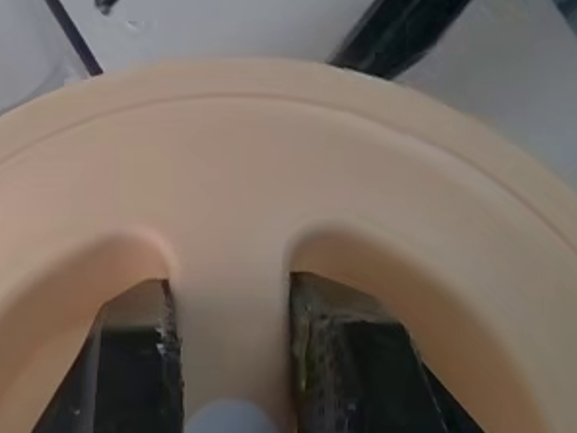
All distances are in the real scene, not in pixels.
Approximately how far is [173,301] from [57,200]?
0.021 meters

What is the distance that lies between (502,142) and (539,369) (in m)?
0.032

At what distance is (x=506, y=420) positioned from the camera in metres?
0.103

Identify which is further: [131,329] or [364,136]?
[364,136]

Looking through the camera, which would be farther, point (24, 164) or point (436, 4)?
point (436, 4)

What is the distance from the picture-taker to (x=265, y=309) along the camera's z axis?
0.325 ft

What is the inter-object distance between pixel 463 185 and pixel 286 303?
0.031 meters

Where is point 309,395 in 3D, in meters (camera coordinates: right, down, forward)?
(0.002, 0.020, 0.087)

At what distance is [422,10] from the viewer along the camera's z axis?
0.571 feet

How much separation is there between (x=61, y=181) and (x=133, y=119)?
1.4 centimetres

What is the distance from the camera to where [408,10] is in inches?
6.80

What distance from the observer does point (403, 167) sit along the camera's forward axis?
0.363 ft

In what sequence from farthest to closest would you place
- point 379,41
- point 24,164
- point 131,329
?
point 379,41 > point 24,164 > point 131,329

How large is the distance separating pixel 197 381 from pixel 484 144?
5.3 cm

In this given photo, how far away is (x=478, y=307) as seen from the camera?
106 mm

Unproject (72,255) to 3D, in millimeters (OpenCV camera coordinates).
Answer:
(-29, 5, 99)

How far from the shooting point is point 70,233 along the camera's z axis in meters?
0.099

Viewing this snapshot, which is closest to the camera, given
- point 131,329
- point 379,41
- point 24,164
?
point 131,329

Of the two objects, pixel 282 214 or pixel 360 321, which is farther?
pixel 282 214

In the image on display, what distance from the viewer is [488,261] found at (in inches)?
4.25

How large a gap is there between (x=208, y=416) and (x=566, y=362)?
4.6cm

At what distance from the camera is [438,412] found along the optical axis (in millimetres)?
71

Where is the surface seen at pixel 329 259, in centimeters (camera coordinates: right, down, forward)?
(0.5, 0.6, 10.7)
